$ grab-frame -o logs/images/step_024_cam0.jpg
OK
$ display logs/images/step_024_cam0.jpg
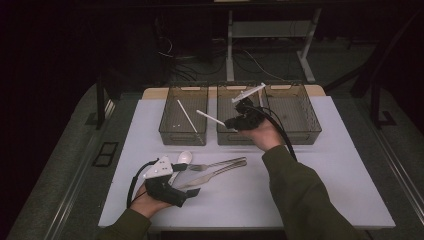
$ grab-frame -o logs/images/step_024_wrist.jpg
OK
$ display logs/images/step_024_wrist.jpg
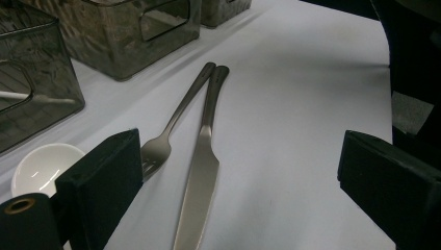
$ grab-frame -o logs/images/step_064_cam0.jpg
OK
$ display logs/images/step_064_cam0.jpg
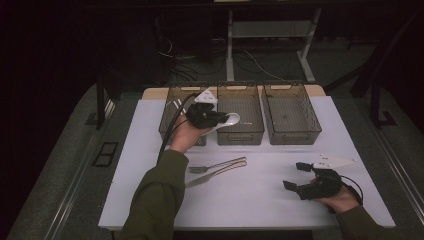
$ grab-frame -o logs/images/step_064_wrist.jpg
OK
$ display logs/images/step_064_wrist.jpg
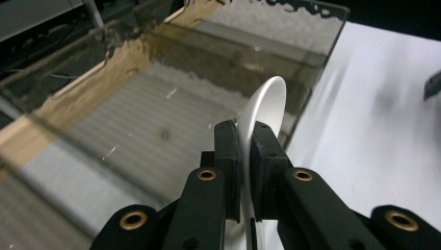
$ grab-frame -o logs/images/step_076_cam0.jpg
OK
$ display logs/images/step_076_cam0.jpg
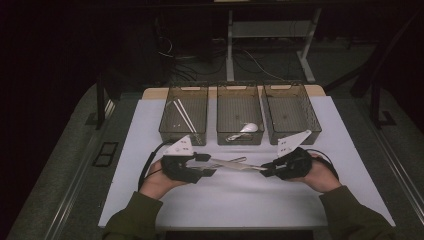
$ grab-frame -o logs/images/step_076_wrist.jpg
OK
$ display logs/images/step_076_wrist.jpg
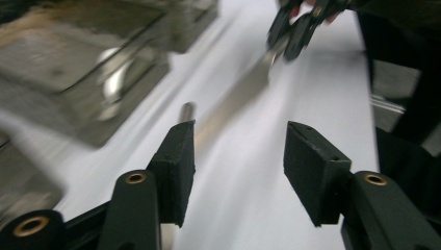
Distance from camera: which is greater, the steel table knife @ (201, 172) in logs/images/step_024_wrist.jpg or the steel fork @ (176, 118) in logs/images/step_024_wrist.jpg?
The steel fork.
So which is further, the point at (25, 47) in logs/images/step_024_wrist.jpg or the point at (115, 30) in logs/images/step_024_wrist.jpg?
The point at (115, 30) in logs/images/step_024_wrist.jpg.
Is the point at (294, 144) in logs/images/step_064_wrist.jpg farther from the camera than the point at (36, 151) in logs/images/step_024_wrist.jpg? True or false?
True.
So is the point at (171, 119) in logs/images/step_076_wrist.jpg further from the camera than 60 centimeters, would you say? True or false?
False.
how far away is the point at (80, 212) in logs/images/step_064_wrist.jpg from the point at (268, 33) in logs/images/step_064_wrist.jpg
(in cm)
38.0 centimeters.
